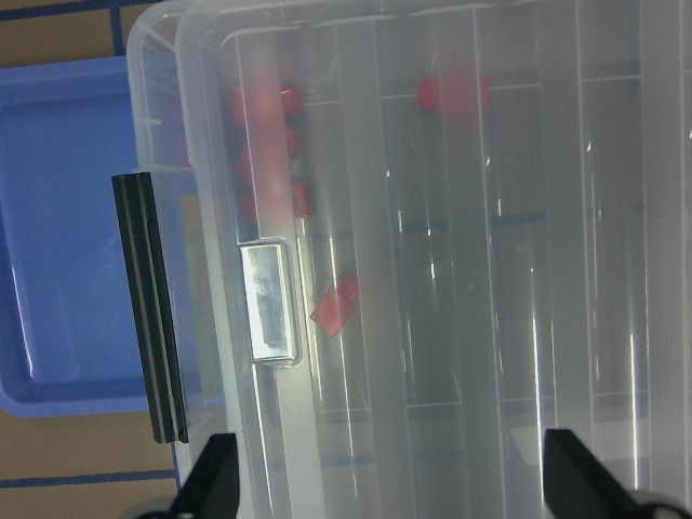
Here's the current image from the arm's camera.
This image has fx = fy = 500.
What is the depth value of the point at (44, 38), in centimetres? That's 47.3 centimetres.
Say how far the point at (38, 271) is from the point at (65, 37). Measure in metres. approx 0.229 metres
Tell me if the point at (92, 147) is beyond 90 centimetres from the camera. No.
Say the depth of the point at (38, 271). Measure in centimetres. About 50.1 centimetres.
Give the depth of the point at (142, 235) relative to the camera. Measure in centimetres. Close to 31.1 centimetres.
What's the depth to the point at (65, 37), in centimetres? Approximately 47.3 centimetres.
